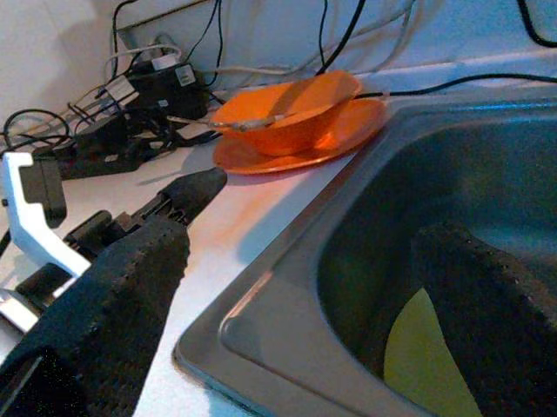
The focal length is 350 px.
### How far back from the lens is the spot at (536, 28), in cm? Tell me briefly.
Along the camera's viewing axis, the spot at (536, 28) is 38.2 centimetres out.

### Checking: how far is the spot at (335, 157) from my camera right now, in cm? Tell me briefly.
From the lens, the spot at (335, 157) is about 37.7 centimetres away.

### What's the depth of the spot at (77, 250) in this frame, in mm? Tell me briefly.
The spot at (77, 250) has a depth from the camera of 222 millimetres.

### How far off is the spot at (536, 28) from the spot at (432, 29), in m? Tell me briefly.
The distance separating the spot at (432, 29) and the spot at (536, 28) is roughly 0.109 metres.

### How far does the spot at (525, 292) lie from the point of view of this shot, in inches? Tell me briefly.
The camera sees the spot at (525, 292) at a depth of 2.5 inches.

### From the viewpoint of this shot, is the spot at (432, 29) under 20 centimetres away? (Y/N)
N

